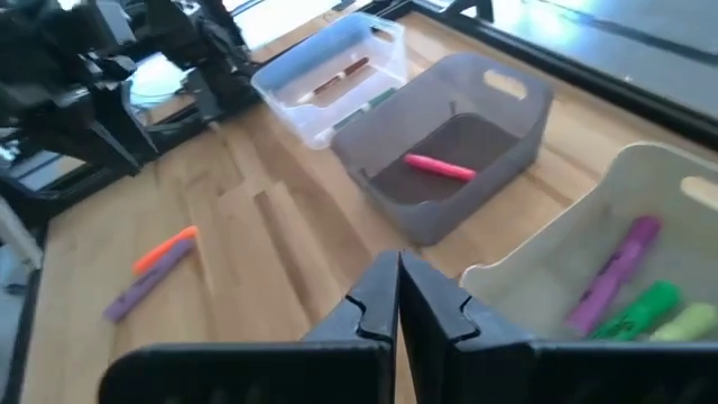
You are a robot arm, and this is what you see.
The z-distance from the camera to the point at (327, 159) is 48.9 cm.
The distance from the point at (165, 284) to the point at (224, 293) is 9.1 cm.
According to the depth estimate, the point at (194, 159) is 57.7 cm from the camera.
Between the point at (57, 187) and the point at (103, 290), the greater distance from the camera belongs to the point at (57, 187).
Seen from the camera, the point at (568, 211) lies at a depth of 28.5 cm.
